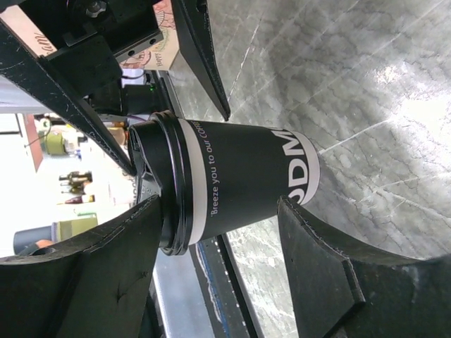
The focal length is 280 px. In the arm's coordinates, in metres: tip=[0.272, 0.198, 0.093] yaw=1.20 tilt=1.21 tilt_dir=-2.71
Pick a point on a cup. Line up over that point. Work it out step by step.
Cup: at (220, 175)
Where the gripper would land: (220, 201)
Error right in the image: about -0.005 m
Error up in the image: about 0.013 m
Image right, in the arm's axes = (cos(yaw), sin(yaw)) = (cos(1.20), sin(1.20)) = (0.362, 0.932)
Image up, in the arm's axes = (-sin(yaw), cos(yaw)) = (-0.932, 0.362)
Move = error right * image right + error up * image up = -0.005 * (0.362, 0.932) + 0.013 * (-0.932, 0.362) = (-0.014, 0.000) m
New position = tip + move = (0.272, 0.198) + (-0.014, 0.000) = (0.258, 0.198) m
Distance to move = sqrt((-0.014)^2 + 0.000^2) = 0.014 m
Lined up before the move (within 0.02 m)? 0.014 < 0.02, so yes
